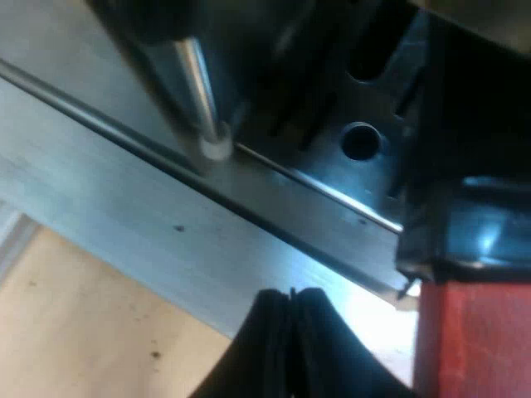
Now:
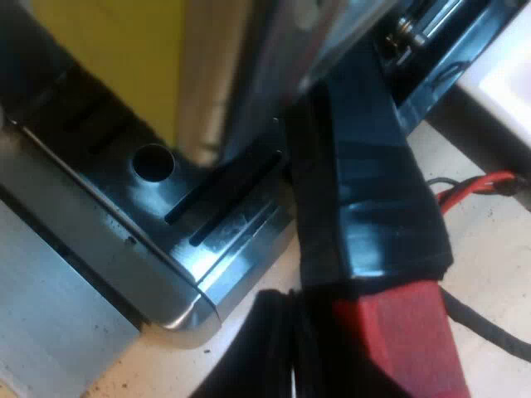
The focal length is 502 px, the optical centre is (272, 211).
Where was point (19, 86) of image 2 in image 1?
[227, 107]
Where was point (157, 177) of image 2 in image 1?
[368, 156]
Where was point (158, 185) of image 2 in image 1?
[373, 163]
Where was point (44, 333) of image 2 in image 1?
hidden
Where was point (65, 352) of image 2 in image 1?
hidden
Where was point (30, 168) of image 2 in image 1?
[253, 179]
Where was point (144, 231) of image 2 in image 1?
[372, 210]
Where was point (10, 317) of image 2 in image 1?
hidden
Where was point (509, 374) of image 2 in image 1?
out of view
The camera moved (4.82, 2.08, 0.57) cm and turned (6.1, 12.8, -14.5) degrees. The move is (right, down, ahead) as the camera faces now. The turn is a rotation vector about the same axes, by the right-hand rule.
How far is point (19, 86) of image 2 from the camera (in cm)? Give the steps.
In image 1: (227, 107)
Lens distortion: small
Without the rotation = (227, 107) rotated by (-6.1, -12.8, 14.5) degrees = (135, 136)
Parallax in x = 135 - 19 = 116 px
Pixels from centre = 135 - 272 = -137 px
Depth = (focal length * move right - pixels from centre * move ahead) / parallax = (502 * 4.82 - (-137) * 0.57) / 116 = (2419.64 - (-78.09)) / 116 = 2497.73 / 116 = 21.5 cm
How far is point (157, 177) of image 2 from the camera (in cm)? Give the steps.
In image 1: (368, 156)
Lens distortion: small
Without the rotation = (368, 156) rotated by (-6.1, -12.8, 14.5) degrees = (259, 221)
Parallax in x = 259 - 157 = 102 px
Pixels from centre = 259 - 272 = -13 px
Depth = (focal length * move right - pixels from centre * move ahead) / parallax = (502 * 4.82 - (-13) * 0.57) / 102 = (2419.64 - (-7.41)) / 102 = 2427.05 / 102 = 23.8 cm
